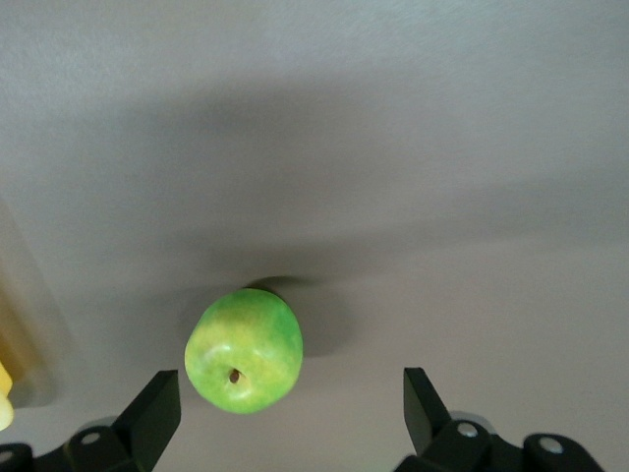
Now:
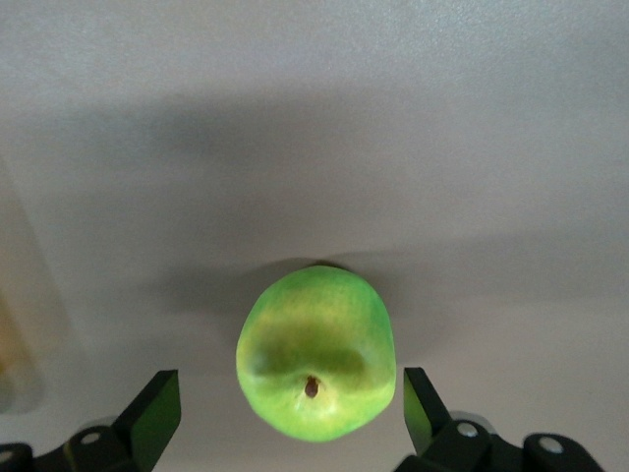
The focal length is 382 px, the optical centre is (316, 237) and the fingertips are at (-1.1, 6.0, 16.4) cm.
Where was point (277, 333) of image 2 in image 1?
[207, 340]
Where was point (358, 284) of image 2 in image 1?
[268, 303]
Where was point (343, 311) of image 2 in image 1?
[251, 323]
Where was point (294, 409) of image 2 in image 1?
[224, 391]
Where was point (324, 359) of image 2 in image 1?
[237, 357]
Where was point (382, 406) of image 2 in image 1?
[286, 388]
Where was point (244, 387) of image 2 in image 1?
[190, 378]
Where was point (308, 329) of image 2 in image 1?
[225, 337]
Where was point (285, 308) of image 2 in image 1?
[212, 323]
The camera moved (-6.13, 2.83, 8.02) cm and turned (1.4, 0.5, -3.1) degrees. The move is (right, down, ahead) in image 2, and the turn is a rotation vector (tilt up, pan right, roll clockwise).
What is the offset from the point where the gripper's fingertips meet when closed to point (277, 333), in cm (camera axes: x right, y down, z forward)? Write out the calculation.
Same point in image 1: (207, 340)
Lens distortion: small
Without the rotation = (207, 340) rotated by (-1.4, -0.5, 3.1) degrees = (197, 344)
Parallax in x = 197 - 277 = -80 px
Pixels from centre = 197 - 316 = -119 px
Depth = (focal length * move right - pixels from centre * move ahead) / parallax = (382 * (-6.13) - (-119) * 8.02) / (-80) = (-2341.66 - (-954.38)) / (-80) = -1387.28 / (-80) = 17.3 cm
Right of the camera = (x - centre x) * depth / focal length = (277 - 316) * 17.3 / 382 = -1.8 cm
Down from the camera = (y - centre y) * depth / focal length = (333 - 237) * 17.3 / 382 = 4.3 cm
From the fingertips = (right, down, depth) - fingertips = (-1.8, 4.3, 17.3) - (-1.1, 6.0, 16.4) = (-0.7, -1.7, 0.9) cm
Is that point where the fingertips would close? maybe
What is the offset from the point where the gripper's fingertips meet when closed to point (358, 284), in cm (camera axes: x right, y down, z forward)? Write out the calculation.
Same point in image 1: (268, 303)
Lens distortion: small
Without the rotation = (268, 303) rotated by (-1.4, -0.5, 3.1) degrees = (261, 310)
Parallax in x = 261 - 358 = -97 px
Pixels from centre = 261 - 316 = -55 px
Depth = (focal length * move right - pixels from centre * move ahead) / parallax = (382 * (-6.13) - (-55) * 8.02) / (-97) = (-2341.66 - (-441.1)) / (-97) = -1900.56 / (-97) = 19.6 cm
Right of the camera = (x - centre x) * depth / focal length = (358 - 316) * 19.6 / 382 = 2.2 cm
Down from the camera = (y - centre y) * depth / focal length = (284 - 237) * 19.6 / 382 = 2.4 cm
From the fingertips = (right, down, depth) - fingertips = (2.2, 2.4, 19.6) - (-1.1, 6.0, 16.4) = (3.3, -3.6, 3.2) cm
Is that point where the fingertips would close? no
